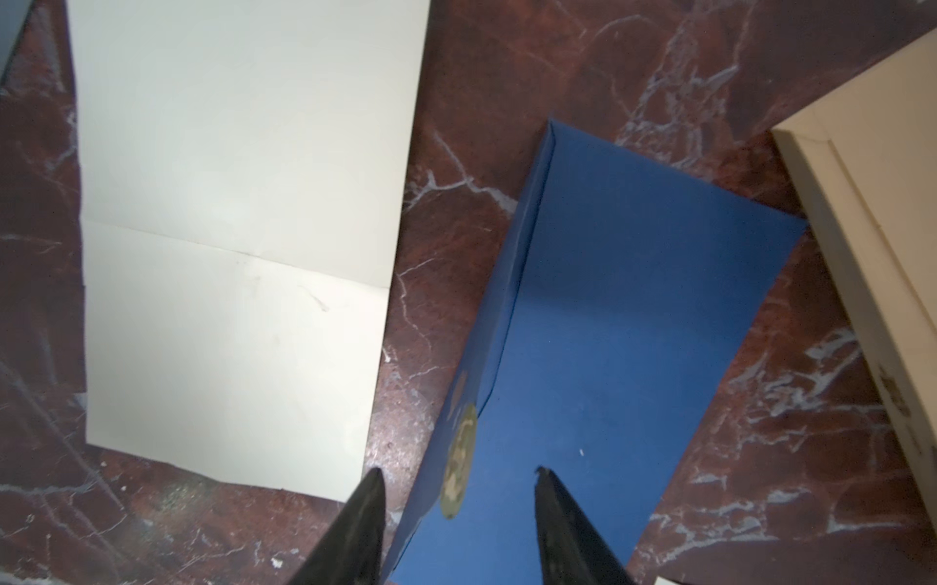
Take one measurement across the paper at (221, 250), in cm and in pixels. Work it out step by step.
Real span ≈ 14.4 cm
Edge pixels: (84, 250), (395, 250)
Span in the image = 395 - 84 = 311 px
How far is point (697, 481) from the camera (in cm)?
15.4
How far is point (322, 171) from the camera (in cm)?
13.9
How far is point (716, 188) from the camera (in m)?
0.133
